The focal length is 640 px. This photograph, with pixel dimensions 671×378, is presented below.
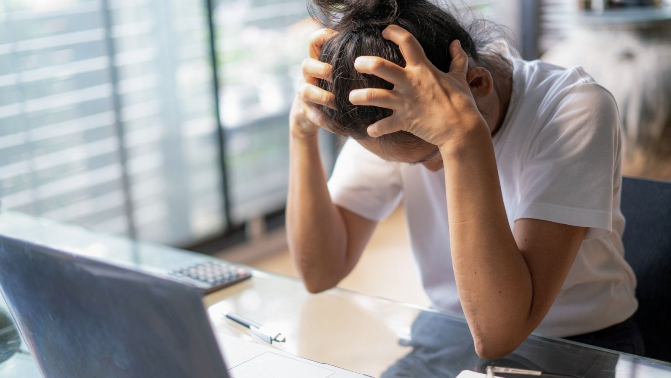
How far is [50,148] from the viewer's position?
2.01 meters

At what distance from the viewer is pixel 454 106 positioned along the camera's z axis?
2.50 ft

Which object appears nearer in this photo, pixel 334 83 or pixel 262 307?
pixel 334 83

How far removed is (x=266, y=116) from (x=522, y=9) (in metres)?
1.73

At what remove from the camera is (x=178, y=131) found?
93.0 inches

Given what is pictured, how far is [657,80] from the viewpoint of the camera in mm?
2518

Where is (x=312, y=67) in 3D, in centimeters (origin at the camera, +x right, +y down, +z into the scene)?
(-3, -15, 82)

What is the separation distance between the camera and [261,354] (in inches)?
30.9

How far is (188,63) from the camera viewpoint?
7.72 feet

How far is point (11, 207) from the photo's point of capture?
1.94m

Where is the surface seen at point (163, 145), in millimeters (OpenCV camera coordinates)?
(-621, -159, 2324)

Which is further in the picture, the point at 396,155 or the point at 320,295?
the point at 320,295

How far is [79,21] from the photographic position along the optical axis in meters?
2.00

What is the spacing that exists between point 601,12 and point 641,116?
529 mm

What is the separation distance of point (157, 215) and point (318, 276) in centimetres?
146

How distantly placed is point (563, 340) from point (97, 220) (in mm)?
1759

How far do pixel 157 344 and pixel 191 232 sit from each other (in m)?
2.00

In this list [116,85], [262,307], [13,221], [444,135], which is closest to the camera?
[444,135]

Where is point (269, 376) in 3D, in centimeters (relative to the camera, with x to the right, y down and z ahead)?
(-7, 21, 73)

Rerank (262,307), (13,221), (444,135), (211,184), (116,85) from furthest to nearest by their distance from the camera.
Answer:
(211,184) → (116,85) → (13,221) → (262,307) → (444,135)

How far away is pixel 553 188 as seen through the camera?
0.81 meters

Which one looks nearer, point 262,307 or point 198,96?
point 262,307

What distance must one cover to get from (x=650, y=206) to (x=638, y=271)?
0.11 metres
